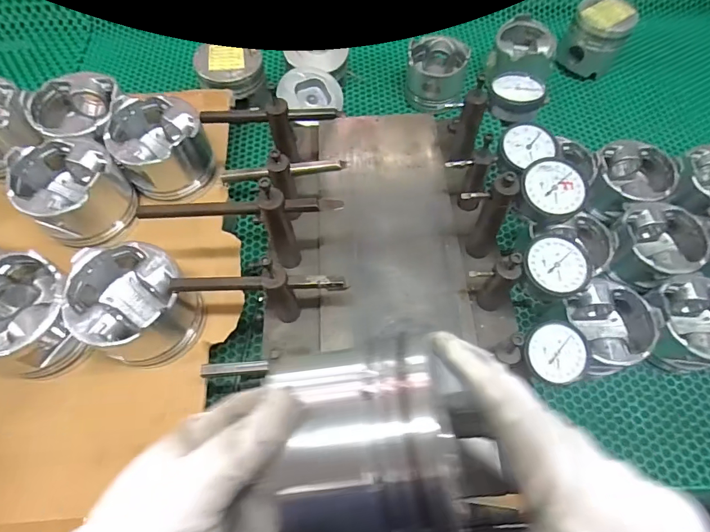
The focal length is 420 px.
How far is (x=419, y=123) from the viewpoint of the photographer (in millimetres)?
540

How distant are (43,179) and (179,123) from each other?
6.64 inches

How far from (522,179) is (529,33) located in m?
0.51

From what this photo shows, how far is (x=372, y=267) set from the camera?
441 mm

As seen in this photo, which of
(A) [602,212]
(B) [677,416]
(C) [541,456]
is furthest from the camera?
(A) [602,212]

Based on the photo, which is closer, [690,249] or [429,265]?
[429,265]

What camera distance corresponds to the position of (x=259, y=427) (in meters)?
0.17

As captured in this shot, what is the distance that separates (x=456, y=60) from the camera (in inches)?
28.23

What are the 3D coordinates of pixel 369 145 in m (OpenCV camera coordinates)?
(0.018, -0.148, 0.521)

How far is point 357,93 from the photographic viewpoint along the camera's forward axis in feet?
2.46

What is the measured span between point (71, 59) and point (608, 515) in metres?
1.01

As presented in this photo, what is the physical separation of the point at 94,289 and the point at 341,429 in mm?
345

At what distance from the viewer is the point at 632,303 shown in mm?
504

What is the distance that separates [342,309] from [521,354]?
0.17 meters

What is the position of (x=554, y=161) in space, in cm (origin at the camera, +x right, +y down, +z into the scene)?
(17.2, -9.0, 36.6)

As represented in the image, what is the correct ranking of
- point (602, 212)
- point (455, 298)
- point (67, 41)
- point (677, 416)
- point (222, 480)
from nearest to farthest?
point (222, 480)
point (455, 298)
point (677, 416)
point (602, 212)
point (67, 41)

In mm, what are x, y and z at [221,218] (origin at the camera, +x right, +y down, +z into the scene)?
(-158, -56, 503)

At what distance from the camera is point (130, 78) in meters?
0.80

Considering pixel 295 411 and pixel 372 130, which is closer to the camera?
pixel 295 411

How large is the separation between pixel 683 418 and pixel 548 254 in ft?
1.10

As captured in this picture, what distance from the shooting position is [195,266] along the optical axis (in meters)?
0.47

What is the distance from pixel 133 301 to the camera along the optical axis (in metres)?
0.42

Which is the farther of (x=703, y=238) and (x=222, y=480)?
(x=703, y=238)
